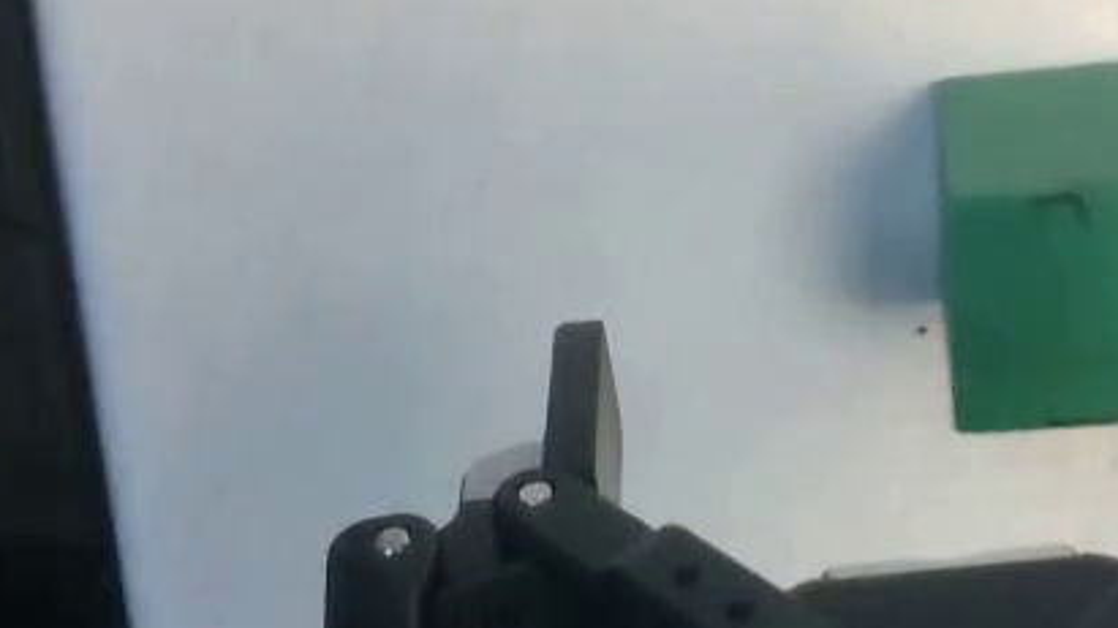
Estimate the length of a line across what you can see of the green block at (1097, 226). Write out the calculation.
True size: about 6.6 cm
Opposite edges: (1087, 66), (1111, 418)
Size in the image = sqrt((1111 - 1087)^2 + (418 - 66)^2) = 353 px
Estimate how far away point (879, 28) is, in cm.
30.8
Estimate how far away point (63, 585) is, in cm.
149.9
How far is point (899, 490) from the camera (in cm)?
37.5
